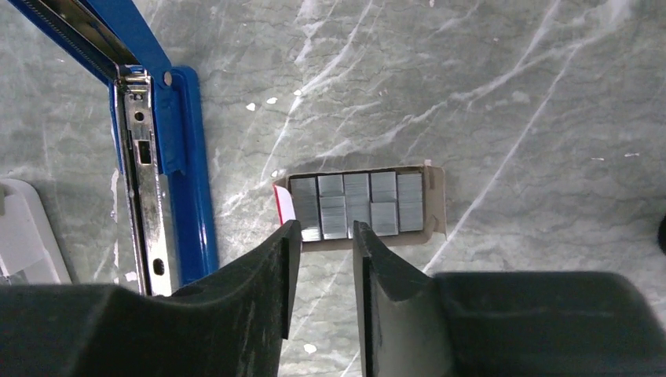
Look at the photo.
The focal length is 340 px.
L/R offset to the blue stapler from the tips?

left: 7.6cm

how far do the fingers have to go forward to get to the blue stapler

~3.2cm

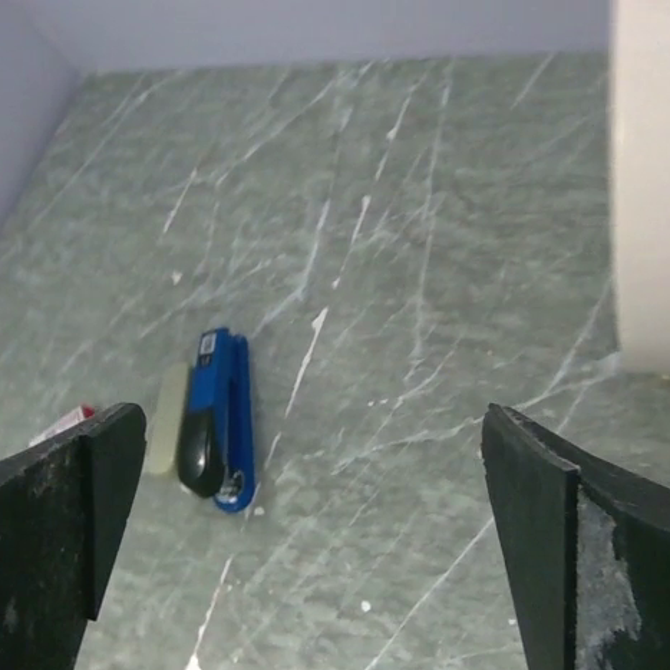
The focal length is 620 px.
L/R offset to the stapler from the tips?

left: 8.4cm

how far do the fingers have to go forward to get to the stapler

~15.5cm

